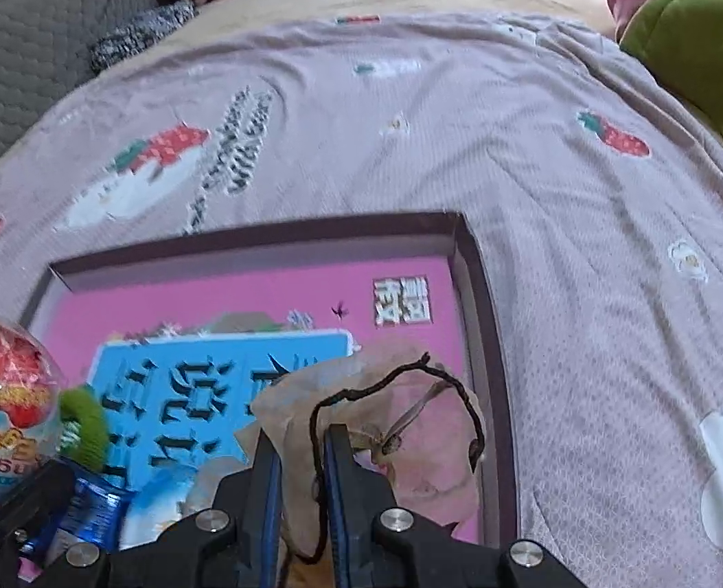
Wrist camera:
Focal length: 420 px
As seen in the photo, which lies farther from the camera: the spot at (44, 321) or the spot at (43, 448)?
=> spot at (44, 321)
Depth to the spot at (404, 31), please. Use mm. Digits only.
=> 522
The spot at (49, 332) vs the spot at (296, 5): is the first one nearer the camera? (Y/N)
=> Y
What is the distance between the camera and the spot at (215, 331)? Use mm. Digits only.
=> 234
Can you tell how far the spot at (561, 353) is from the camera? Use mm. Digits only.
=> 204
